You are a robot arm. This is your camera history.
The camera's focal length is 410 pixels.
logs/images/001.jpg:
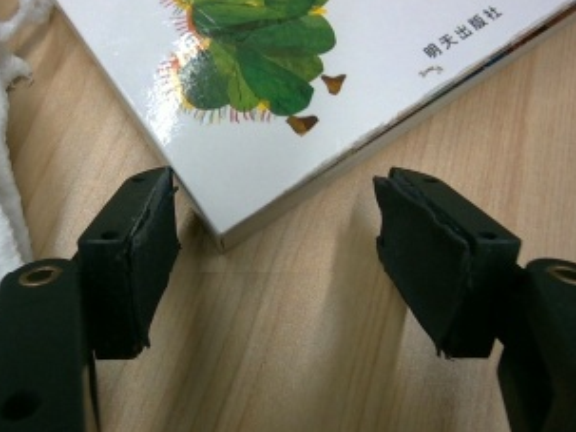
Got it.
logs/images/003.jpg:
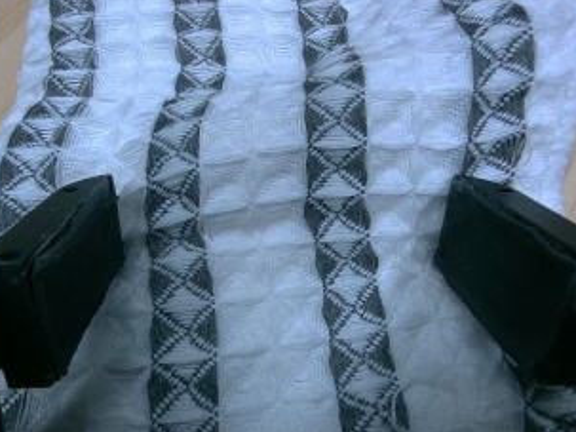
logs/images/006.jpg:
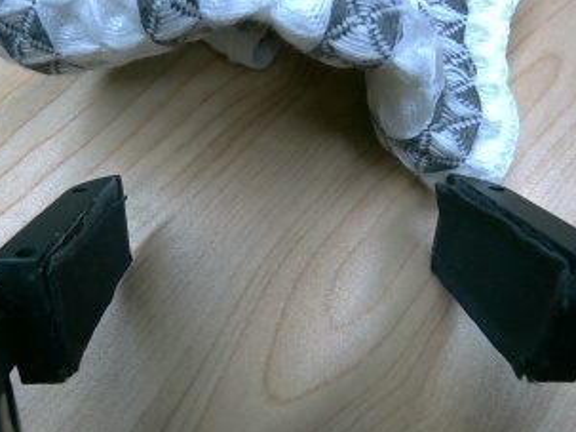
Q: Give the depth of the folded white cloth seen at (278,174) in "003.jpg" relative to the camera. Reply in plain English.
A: 3.2 in.
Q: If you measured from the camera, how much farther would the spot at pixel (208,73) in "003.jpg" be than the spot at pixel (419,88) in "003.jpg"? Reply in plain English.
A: 1.2 in farther.
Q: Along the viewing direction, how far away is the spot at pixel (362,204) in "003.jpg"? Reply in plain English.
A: Close to 3.3 in.
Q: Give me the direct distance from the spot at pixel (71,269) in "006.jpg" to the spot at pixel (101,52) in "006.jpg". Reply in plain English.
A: Roughly 1.8 in in a straight line.
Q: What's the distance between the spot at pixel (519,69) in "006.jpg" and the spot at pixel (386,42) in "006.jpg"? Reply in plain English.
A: It comes to 3.0 in.
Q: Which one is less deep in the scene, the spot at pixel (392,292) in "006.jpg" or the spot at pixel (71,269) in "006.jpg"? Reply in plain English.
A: The spot at pixel (71,269) in "006.jpg" is closer to the camera.
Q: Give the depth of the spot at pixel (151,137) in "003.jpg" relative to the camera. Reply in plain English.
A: Somewhere near 3.6 in.
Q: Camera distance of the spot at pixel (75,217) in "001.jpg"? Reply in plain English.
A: Roughly 4.1 in.
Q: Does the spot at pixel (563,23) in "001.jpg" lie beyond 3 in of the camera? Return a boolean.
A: True
